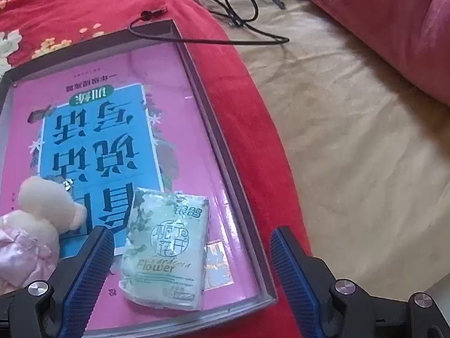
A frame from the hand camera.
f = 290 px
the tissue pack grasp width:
2.1 inches.
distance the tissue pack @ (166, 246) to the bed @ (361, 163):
7.3 inches.
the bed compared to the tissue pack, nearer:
The tissue pack.
